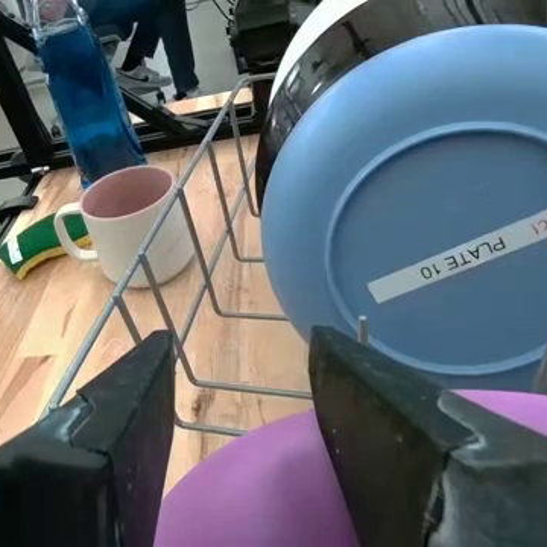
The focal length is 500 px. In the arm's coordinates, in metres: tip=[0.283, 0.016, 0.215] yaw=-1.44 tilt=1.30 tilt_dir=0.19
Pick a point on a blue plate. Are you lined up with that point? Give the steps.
Blue plate: pixel (483, 233)
Spot straight below the gripper: (261, 418)
Gap right in the picture ≈ 0.101 m
Gap up in the picture ≈ 0.104 m
Picture right, in the arm's axes = (cos(yaw), sin(yaw)) = (cos(-1.44), sin(-1.44)) = (0.130, -0.991)
Picture up, in the arm's axes = (-sin(yaw), cos(yaw)) = (0.991, 0.130)
Move = gap right · picture right + gap up · picture up = 0.101 · (0.130, -0.991) + 0.104 · (0.991, 0.130) = (0.116, -0.087) m
New position = tip + move = (0.283, 0.016) + (0.116, -0.087) = (0.399, -0.071) m
Length of the move = √(0.116² + (-0.087)²) = 0.145 m
Lined up (within 0.02 m)? 0.145 ≥ 0.02, so no
